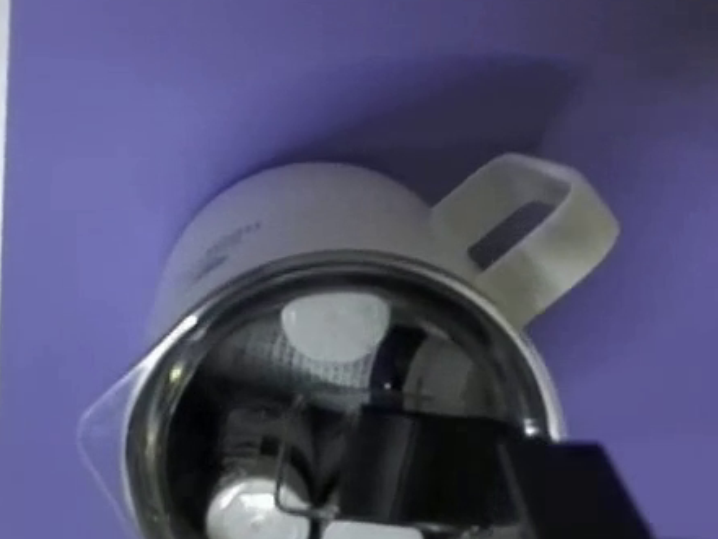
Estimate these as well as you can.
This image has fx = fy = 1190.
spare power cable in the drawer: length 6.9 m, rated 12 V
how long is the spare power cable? 6.9 m
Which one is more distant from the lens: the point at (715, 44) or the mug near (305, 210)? the point at (715, 44)
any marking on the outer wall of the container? small dark print, too blurry to read
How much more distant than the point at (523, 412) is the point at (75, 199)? 8 cm
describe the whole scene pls A whitish cup with an angular handle sits on a plain purple surface, seen from above at an angle. Its inside is shiny metal with bright and dark reflections. A dark blocky shape, probably part of the gripper, comes in at the bottom and overlaps the opening.
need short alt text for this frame A pale cup with a shiny metal rim and interior on a purple surface.
